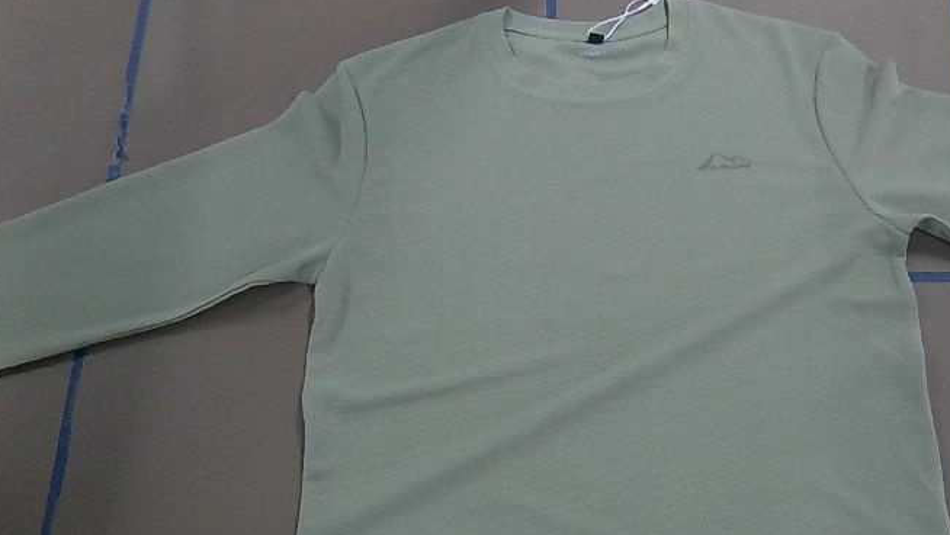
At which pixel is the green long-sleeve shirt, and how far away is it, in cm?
(618, 425), 85.2 cm
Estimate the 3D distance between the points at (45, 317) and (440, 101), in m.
0.40
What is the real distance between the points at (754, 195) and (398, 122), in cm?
33.8
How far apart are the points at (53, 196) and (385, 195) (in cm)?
30.2
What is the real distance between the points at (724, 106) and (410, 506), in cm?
47.8
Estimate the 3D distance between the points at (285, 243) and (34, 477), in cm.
28.3
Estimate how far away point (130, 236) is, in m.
0.90
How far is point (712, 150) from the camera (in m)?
0.94
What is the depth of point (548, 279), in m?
0.90
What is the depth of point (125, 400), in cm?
85.5
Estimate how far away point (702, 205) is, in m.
0.93
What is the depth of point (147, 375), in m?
0.86
